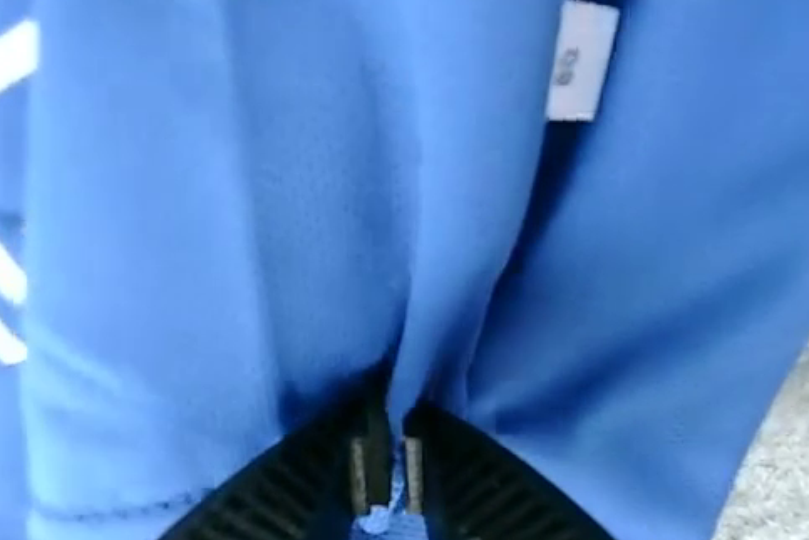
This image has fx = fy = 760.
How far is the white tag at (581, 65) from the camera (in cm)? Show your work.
Physical size ≈ 1.6 cm
Edges: (573, 121), (592, 2)
Size in pixels = √((592 - 573)² + (121 - 2)²) = 121 px
Depth = focal length · physical size / size in pixels = 760 · 1.6 / 121 = 10.0 cm
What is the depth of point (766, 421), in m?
0.14
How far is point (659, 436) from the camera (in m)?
0.13
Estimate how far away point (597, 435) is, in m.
0.13
